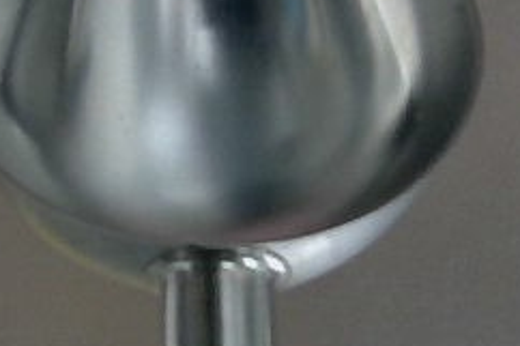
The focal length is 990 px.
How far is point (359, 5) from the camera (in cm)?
12.1
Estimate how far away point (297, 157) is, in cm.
11.8
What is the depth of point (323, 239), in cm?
12.2
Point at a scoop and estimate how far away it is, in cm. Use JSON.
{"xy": [211, 59], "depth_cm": 11.7}
